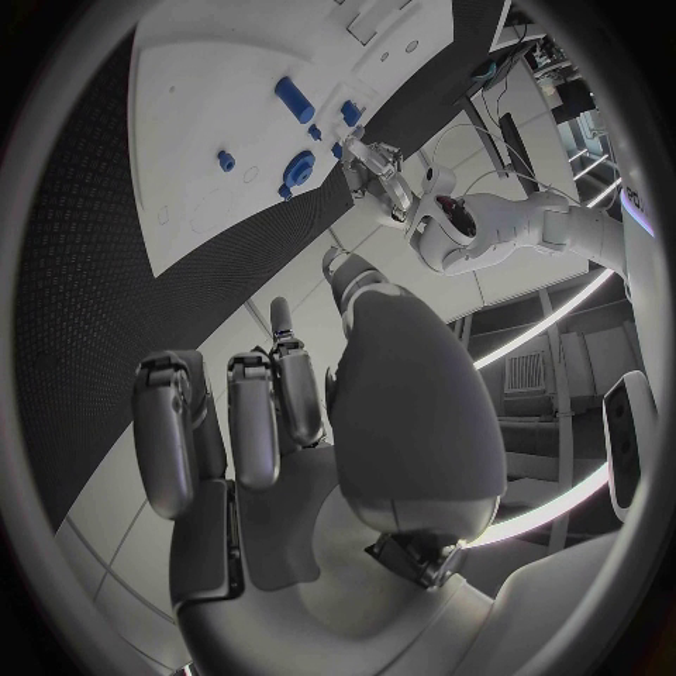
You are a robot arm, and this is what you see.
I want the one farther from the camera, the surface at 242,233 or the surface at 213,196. The surface at 242,233
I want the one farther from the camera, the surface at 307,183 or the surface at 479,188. The surface at 479,188
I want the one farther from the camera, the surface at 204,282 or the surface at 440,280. The surface at 440,280
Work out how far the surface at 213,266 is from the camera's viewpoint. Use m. 0.338 meters
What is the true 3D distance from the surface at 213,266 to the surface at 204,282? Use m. 0.040 meters
